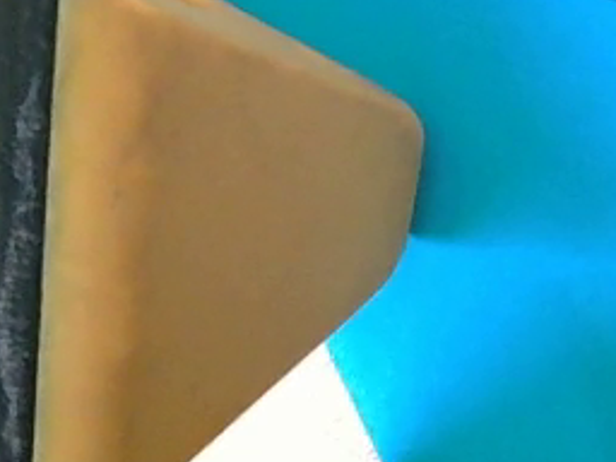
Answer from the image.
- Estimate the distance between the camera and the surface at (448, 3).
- 8.3 cm
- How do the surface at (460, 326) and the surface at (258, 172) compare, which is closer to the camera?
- the surface at (258, 172)
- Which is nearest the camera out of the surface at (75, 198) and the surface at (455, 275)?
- the surface at (75, 198)
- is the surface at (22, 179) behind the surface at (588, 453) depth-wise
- no
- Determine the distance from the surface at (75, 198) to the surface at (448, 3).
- 4.4 cm
